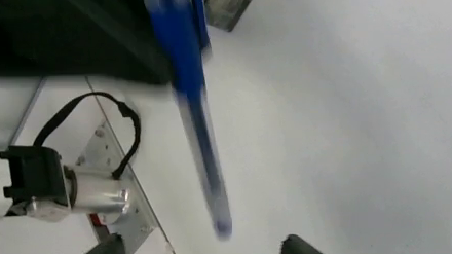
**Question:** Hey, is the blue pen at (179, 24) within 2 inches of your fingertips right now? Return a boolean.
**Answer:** False

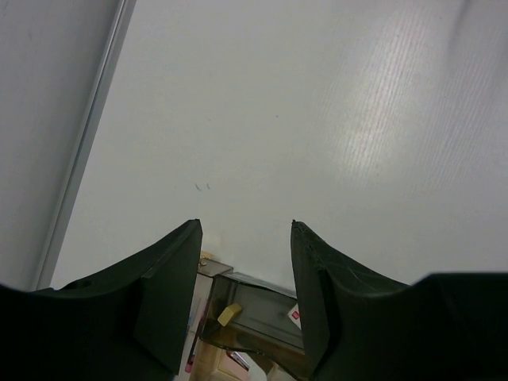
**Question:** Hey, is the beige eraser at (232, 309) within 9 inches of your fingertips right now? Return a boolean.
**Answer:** False

